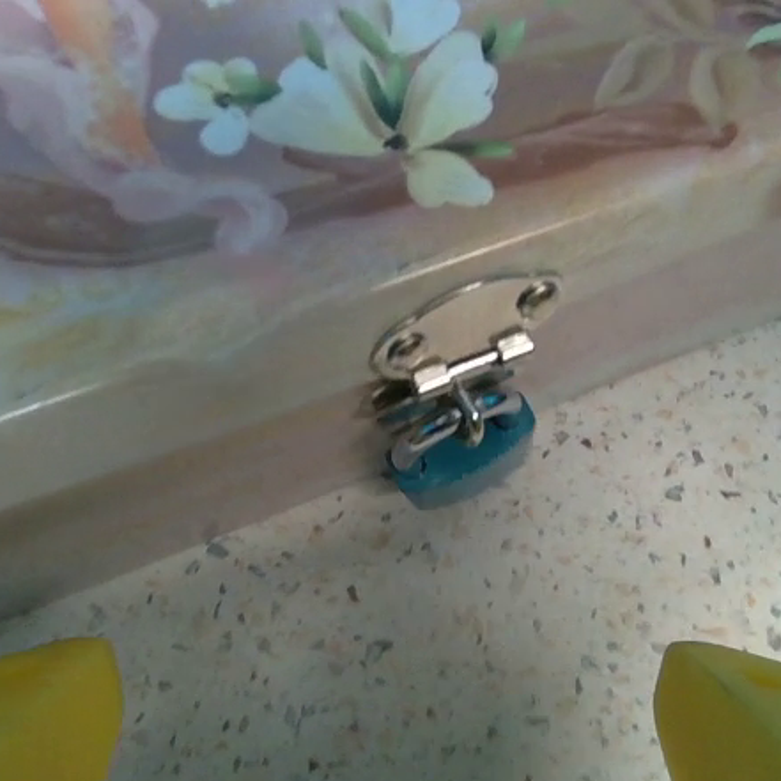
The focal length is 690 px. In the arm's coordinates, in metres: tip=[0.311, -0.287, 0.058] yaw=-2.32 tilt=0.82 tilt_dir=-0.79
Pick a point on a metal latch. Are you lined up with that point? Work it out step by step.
Metal latch: pixel (450, 411)
Where the gripper would land if lowered vertically: (377, 675)
Offset right in the picture ≈ 0.008 m
Offset up in the picture ≈ 0.034 m
Picture right, in the arm's axes = (cos(yaw), sin(yaw)) = (cos(-2.32), sin(-2.32)) = (-0.681, -0.732)
Picture up, in the arm's axes = (-sin(yaw), cos(yaw)) = (0.732, -0.681)
Move = offset right × picture right + offset up × picture up = 0.008 × (-0.681, -0.732) + 0.034 × (0.732, -0.681) = (0.019, -0.029) m
Target = tip + move = (0.311, -0.287) + (0.019, -0.029) = (0.330, -0.316) m
Length of the move = √(0.019² + (-0.029)²) = 0.035 m
Lined up (within 0.02 m)? 0.035 ≥ 0.02, so no
